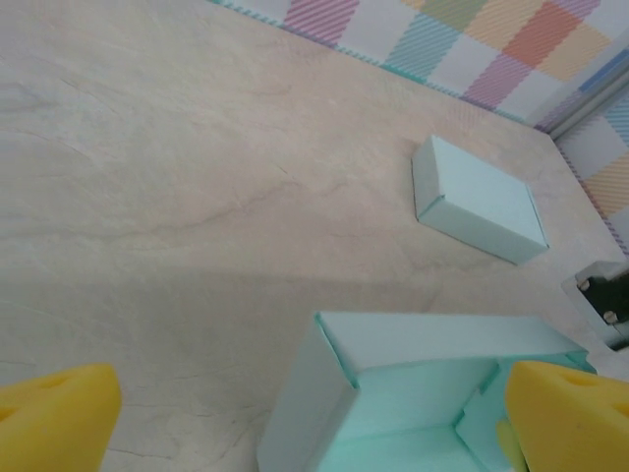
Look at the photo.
lateral delta fingertips to the closed box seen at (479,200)
right 18.3 centimetres
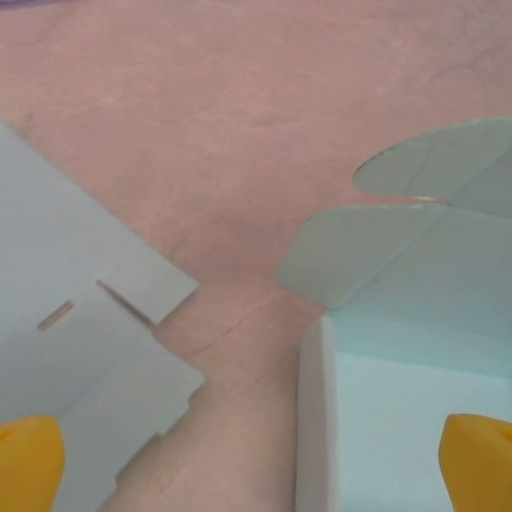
lateral delta fingertips to the box seen at (424,394)
right 10.0 centimetres
